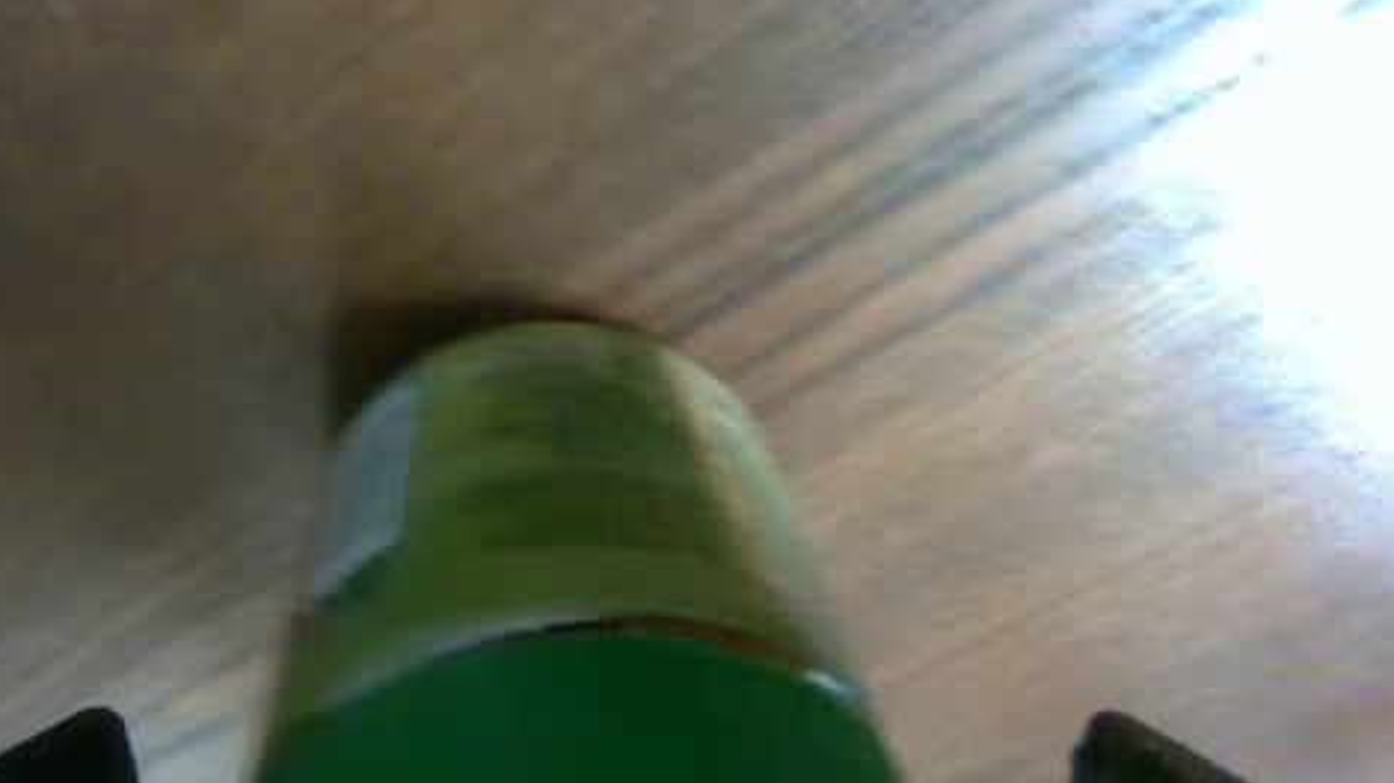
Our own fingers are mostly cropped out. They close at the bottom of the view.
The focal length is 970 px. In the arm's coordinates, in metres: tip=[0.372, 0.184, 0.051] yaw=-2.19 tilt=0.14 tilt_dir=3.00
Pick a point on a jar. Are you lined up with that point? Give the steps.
Jar: pixel (553, 550)
Going straight down, the gripper lands at: (567, 440)
Error right in the picture ≈ -0.003 m
Error up in the picture ≈ 0.021 m, ignoring height (the point only appears below the landing spot because of the viewpoint)
Picture right, in the arm's axes = (cos(yaw), sin(yaw)) = (cos(-2.19), sin(-2.19)) = (-0.580, -0.814)
Picture up, in the arm's axes = (-sin(yaw), cos(yaw)) = (0.814, -0.580)
Move = error right × picture right + error up × picture up = -0.003 × (-0.580, -0.814) + 0.021 × (0.814, -0.580) = (0.019, -0.010) m
Goal = tip + move = (0.372, 0.184) + (0.019, -0.010) = (0.391, 0.174) m
Distance to move = √(0.019² + (-0.010)²) = 0.021 m
Lined up (within 0.02 m)? 0.021 ≥ 0.02, so no
